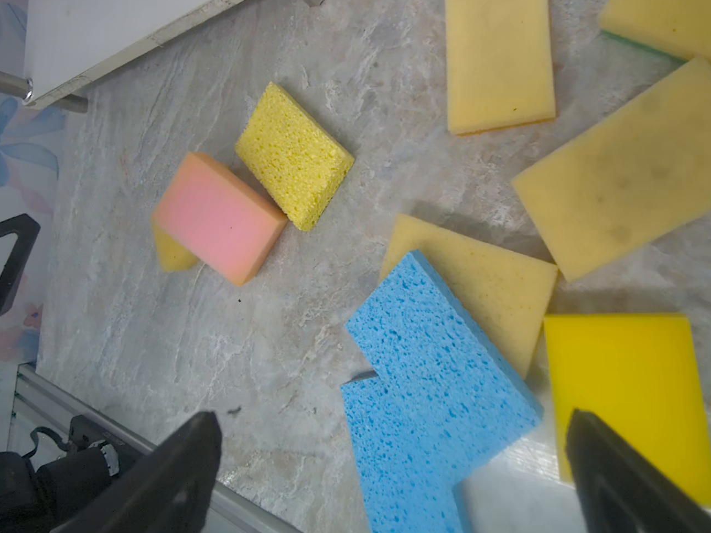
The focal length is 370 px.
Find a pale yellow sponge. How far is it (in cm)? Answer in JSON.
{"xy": [295, 157], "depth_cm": 33.6}
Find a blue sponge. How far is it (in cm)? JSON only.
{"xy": [416, 513], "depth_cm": 25.7}
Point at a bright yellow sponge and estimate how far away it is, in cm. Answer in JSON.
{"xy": [621, 360], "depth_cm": 19.9}
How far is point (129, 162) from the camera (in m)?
0.496
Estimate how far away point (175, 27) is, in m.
0.363
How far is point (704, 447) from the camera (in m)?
0.177
